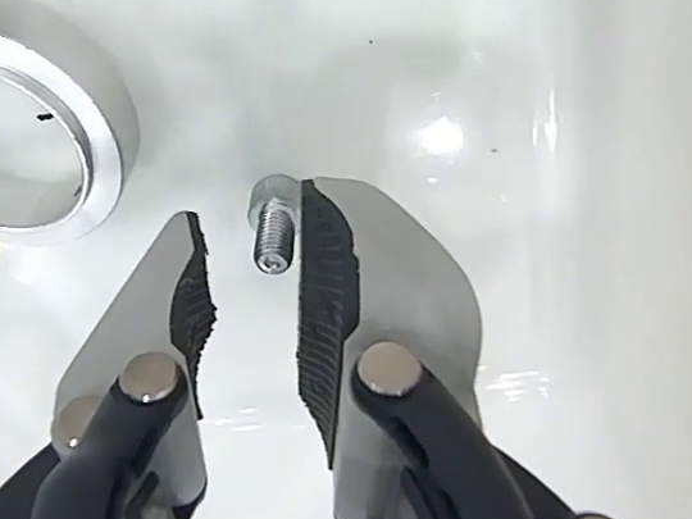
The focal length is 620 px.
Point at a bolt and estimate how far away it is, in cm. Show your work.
Location: (273, 230)
Edges: (270, 275), (276, 175)
Size in the image = sqrt((276 - 270)^2 + (275 - 175)^2) = 100 px
True size ≈ 2.2 cm
Depth = focal length * true size / size in the image = 620 * 2.2 / 100 = 13.6 cm
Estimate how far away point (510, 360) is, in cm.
16.7
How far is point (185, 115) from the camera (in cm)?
12.3
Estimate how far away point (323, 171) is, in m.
0.129
